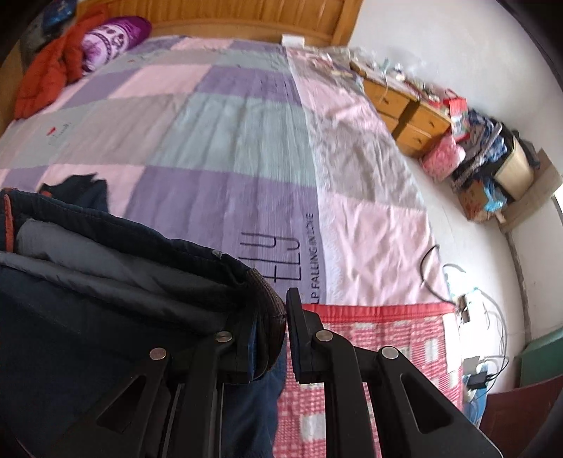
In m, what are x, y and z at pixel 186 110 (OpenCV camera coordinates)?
(-0.220, -0.318, 0.434)

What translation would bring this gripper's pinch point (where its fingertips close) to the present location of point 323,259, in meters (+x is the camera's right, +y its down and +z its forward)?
(0.068, -0.010, 0.192)

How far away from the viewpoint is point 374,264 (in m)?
0.344

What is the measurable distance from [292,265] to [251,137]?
0.284 m

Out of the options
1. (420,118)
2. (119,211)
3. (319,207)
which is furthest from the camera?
(420,118)

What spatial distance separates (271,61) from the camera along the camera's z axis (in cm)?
72.5

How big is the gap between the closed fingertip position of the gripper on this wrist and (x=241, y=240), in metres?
0.187

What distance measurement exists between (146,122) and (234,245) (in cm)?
38.9

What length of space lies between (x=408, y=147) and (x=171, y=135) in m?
1.729

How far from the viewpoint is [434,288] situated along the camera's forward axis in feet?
1.152

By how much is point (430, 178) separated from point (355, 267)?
174.8 centimetres

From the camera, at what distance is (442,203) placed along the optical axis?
1.375 meters

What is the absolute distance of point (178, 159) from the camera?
35.2 cm

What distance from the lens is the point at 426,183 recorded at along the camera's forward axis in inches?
55.99

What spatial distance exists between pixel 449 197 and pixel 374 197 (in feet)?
5.557

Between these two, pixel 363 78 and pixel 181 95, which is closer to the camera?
pixel 181 95

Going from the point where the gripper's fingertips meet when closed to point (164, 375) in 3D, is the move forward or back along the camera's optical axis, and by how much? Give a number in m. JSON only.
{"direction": "back", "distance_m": 0.076}

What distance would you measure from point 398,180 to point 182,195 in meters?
0.495

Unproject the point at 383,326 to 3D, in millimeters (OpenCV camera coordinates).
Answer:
(163, 130, 288)

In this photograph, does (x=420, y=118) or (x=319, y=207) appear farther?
(x=420, y=118)

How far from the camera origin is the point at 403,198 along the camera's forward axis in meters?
0.454

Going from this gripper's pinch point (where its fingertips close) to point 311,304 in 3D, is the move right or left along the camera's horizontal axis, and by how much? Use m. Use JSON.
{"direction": "right", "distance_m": 0.045}

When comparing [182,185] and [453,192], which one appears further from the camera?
[453,192]

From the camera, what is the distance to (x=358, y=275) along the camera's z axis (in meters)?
0.325

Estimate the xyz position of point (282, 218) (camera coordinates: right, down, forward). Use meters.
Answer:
(0.009, -0.035, 0.338)

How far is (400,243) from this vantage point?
383 mm

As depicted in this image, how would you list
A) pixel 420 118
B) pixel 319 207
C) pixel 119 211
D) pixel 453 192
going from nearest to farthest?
1. pixel 119 211
2. pixel 319 207
3. pixel 420 118
4. pixel 453 192
